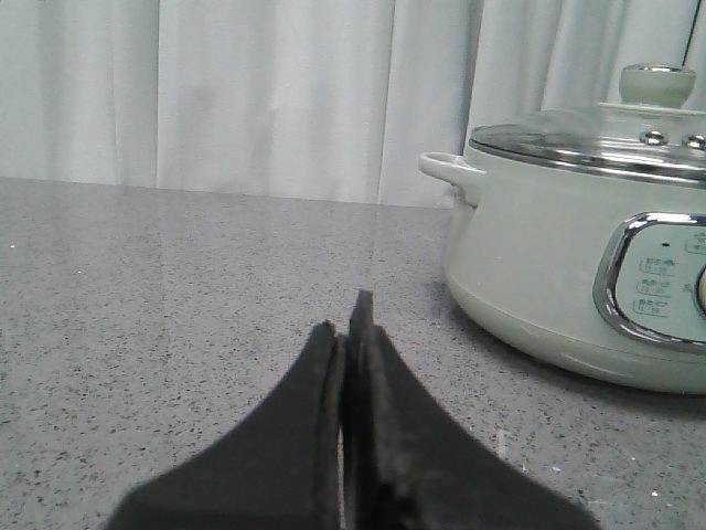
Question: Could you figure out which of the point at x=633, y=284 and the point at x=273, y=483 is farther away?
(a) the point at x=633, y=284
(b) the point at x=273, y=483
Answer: (a) the point at x=633, y=284

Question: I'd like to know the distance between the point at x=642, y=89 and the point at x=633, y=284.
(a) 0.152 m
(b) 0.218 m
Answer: (a) 0.152 m

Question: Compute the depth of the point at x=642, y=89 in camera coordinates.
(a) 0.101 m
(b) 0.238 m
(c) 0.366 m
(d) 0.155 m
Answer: (c) 0.366 m

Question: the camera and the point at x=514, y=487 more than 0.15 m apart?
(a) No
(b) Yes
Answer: (a) No

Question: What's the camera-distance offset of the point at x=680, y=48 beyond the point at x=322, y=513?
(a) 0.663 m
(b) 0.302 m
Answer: (a) 0.663 m

